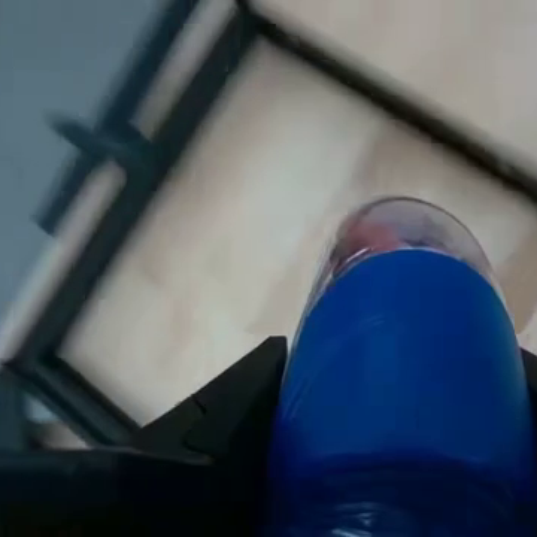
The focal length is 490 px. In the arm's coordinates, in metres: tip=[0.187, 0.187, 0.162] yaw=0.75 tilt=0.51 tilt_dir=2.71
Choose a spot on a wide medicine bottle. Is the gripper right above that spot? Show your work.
Wide medicine bottle: at (402, 372)
Where the gripper would land: (373, 357)
Offset right in the picture ≈ 0.008 m
Offset up in the picture ≈ 0.000 m
Picture right, in the arm's axes = (cos(yaw), sin(yaw)) = (cos(0.75), sin(0.75)) = (0.732, 0.682)
Picture up, in the arm's axes = (-sin(yaw), cos(yaw)) = (-0.682, 0.732)
Move = offset right × picture right + offset up × picture up = 0.008 × (0.732, 0.682) + 0.000 × (-0.682, 0.732) = (0.006, 0.005) m
New position = tip + move = (0.187, 0.187) + (0.006, 0.005) = (0.193, 0.192) m
Length of the move = √(0.006² + 0.005²) = 0.008 m
Lined up (within 0.02 m)? 0.008 < 0.02, so yes
